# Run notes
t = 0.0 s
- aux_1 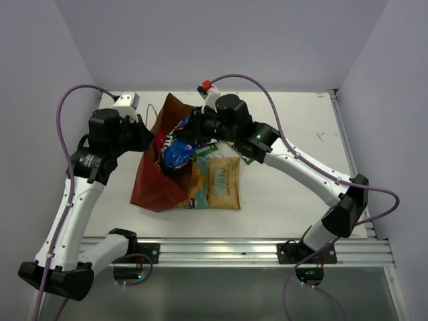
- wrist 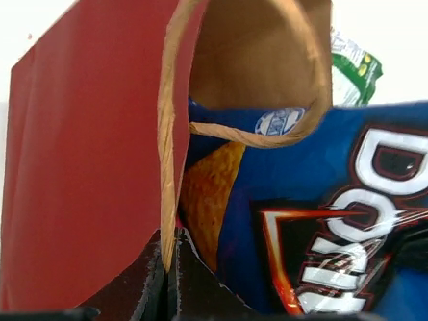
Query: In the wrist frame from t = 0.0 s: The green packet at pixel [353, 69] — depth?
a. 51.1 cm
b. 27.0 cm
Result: a. 51.1 cm
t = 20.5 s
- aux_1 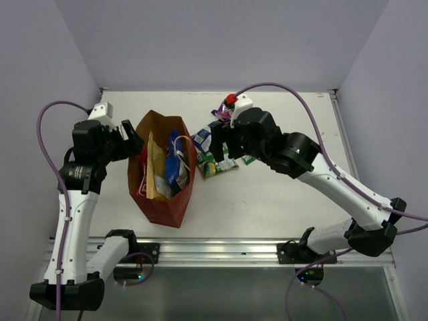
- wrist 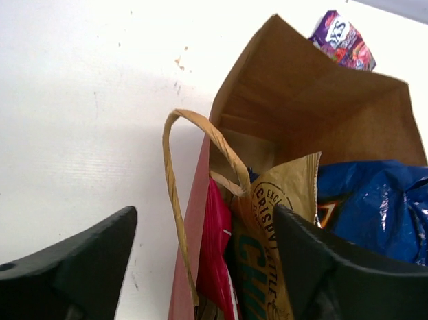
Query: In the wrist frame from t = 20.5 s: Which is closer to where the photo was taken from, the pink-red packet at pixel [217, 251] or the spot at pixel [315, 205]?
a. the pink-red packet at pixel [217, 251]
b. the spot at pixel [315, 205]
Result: b. the spot at pixel [315, 205]
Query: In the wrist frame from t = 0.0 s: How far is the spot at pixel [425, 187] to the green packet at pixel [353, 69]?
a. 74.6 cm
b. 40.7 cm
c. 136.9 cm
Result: b. 40.7 cm
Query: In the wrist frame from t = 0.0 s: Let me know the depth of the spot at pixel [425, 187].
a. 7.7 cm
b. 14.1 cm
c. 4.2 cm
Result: b. 14.1 cm
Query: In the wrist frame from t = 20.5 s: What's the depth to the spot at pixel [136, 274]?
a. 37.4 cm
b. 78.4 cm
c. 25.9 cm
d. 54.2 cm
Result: a. 37.4 cm
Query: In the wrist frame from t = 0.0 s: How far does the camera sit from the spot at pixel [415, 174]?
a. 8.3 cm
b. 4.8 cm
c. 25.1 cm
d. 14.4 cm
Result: d. 14.4 cm
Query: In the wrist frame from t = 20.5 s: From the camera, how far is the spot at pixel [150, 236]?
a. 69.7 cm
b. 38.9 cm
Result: b. 38.9 cm
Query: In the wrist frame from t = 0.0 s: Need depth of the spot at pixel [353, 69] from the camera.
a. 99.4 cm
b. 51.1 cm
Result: b. 51.1 cm
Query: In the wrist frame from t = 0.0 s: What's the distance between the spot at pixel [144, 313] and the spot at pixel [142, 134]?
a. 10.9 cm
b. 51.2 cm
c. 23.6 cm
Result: a. 10.9 cm
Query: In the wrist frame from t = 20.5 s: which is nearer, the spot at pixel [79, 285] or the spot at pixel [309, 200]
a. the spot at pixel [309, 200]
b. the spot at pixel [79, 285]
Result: b. the spot at pixel [79, 285]
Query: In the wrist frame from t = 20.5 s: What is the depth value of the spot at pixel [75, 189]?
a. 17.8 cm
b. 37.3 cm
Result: b. 37.3 cm
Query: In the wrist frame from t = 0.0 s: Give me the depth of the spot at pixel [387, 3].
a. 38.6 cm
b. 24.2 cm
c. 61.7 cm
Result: c. 61.7 cm
